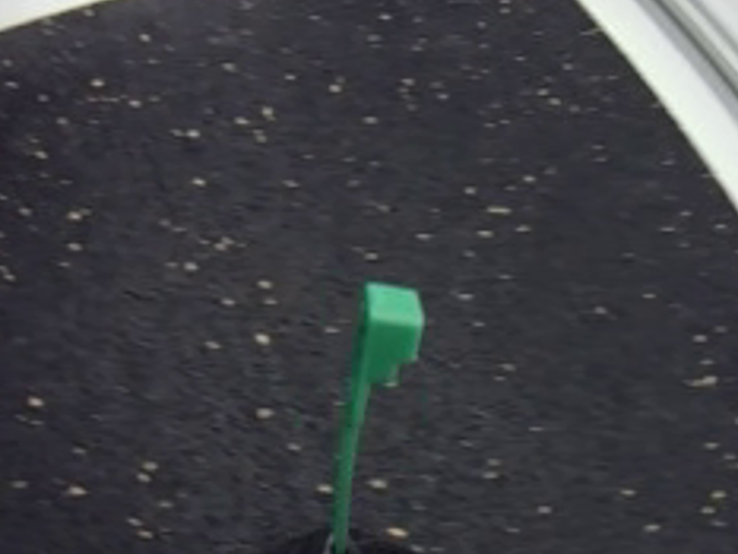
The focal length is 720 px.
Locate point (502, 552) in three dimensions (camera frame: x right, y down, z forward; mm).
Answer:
(67, 135, 333)

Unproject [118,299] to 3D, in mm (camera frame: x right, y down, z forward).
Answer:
(-135, 10, 374)

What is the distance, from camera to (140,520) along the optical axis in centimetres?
31.6

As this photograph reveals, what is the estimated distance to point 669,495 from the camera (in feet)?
1.183

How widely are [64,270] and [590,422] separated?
0.994ft

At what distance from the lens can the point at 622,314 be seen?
415 millimetres

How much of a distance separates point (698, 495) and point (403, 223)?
23.3 centimetres

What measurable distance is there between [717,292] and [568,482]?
0.178m

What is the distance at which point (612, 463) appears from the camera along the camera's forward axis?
0.366 metres

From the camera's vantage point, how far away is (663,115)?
1.687 ft

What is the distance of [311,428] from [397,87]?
249mm

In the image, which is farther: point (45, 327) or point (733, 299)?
point (733, 299)

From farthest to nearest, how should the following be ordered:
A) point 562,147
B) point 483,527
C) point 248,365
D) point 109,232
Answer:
1. point 562,147
2. point 109,232
3. point 248,365
4. point 483,527

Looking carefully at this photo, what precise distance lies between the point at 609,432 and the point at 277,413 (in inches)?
7.13

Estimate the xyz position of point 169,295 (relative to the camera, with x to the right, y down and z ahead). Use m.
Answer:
(-0.107, 0.009, 0.379)

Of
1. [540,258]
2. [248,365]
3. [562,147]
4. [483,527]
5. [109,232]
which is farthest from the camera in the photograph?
[562,147]

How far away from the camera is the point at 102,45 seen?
18.60 inches

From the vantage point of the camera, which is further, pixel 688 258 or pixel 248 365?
pixel 688 258

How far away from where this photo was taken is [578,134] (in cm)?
48.6

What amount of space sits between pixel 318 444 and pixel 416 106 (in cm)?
24.2

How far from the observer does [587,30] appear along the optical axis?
553 millimetres

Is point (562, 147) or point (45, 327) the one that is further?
point (562, 147)

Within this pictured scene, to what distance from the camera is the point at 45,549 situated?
0.988 ft
